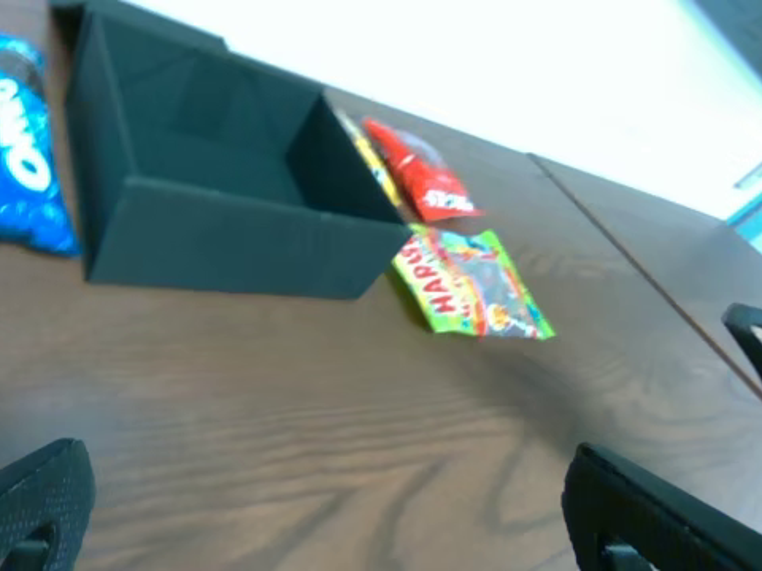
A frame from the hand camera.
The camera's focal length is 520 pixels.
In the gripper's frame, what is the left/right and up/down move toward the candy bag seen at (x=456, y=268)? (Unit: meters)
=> Move the gripper 0.128 m to the right and 0.133 m down.
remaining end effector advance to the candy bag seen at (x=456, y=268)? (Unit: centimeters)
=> 38.6 cm along the approach axis.
